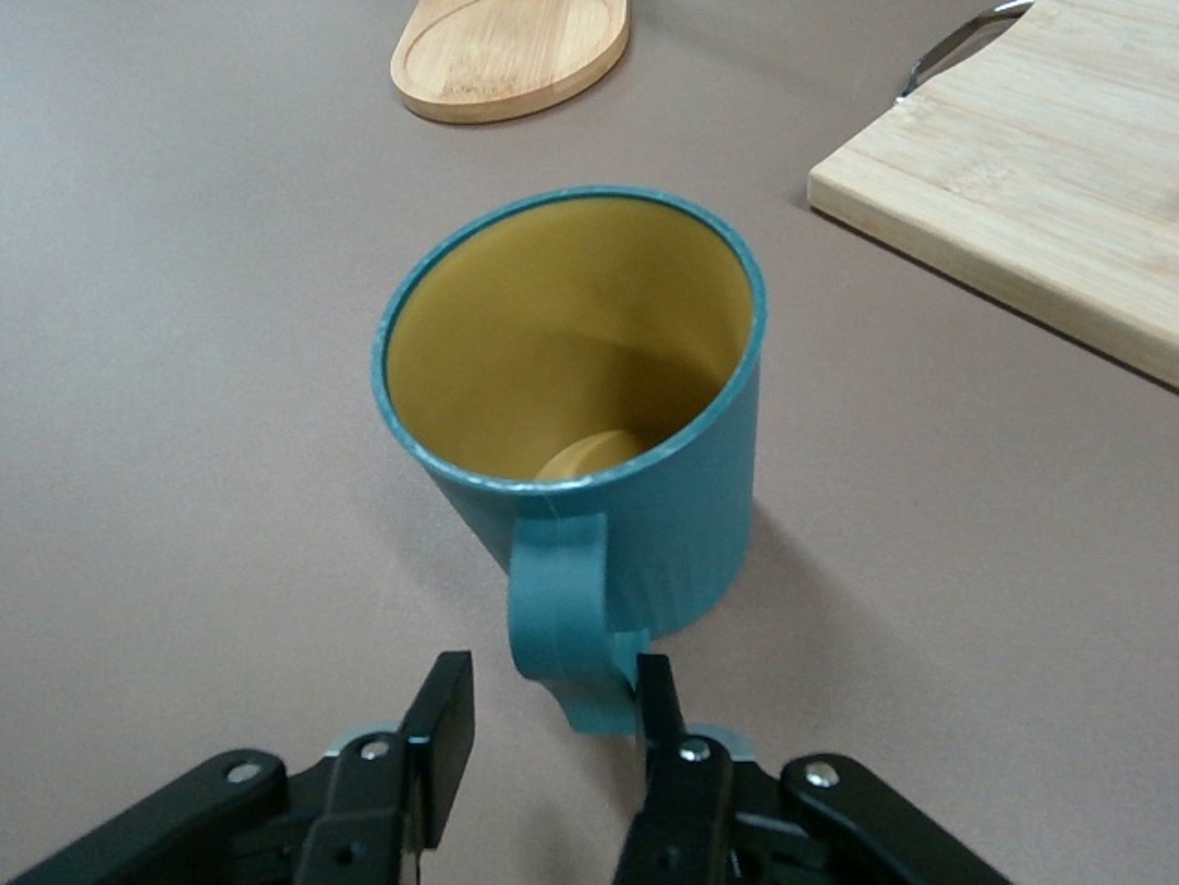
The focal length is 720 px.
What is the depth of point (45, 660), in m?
0.24
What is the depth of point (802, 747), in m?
0.18
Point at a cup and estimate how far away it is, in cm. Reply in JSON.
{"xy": [590, 371], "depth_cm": 20.6}
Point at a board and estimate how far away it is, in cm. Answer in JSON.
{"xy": [1052, 166], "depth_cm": 26.0}
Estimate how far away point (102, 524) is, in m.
0.27
